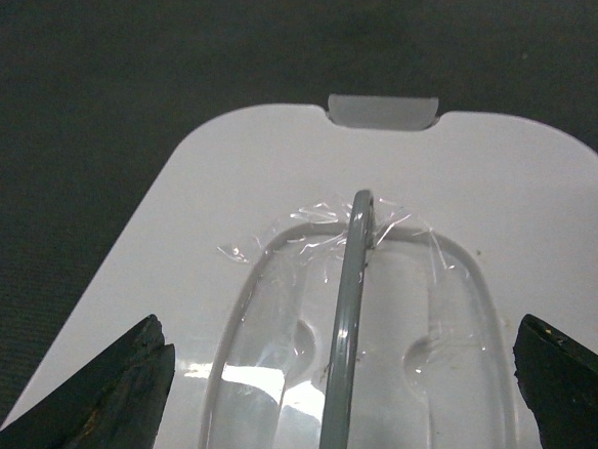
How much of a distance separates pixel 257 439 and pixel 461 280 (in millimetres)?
97

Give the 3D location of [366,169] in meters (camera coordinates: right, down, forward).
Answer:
(0.034, -0.028, 0.212)

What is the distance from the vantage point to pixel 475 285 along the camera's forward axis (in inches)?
6.36

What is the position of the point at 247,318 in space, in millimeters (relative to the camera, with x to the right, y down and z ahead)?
(-20, 37, 161)

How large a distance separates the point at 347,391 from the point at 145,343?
2.03 inches

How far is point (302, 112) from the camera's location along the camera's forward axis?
25.3 centimetres

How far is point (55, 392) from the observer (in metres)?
0.073

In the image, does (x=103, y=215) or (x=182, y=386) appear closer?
(x=182, y=386)

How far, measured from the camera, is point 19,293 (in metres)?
0.198

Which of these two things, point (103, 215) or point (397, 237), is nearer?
point (397, 237)

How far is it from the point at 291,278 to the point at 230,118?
12.8cm

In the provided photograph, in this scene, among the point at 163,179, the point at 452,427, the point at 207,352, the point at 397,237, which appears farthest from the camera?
the point at 163,179

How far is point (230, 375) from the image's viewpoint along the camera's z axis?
0.145m

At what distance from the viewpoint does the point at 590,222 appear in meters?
0.179

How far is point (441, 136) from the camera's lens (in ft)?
0.741

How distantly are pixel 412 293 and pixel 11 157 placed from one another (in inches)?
10.88

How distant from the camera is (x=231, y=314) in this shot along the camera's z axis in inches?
6.38

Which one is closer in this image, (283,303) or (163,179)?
(283,303)

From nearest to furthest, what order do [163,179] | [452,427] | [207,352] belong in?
[452,427], [207,352], [163,179]

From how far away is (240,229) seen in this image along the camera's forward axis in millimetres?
192

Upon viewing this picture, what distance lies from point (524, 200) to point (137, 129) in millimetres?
244

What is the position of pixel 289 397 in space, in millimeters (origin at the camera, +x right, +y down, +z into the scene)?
(-3, 59, 138)

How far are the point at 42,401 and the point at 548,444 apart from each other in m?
0.100
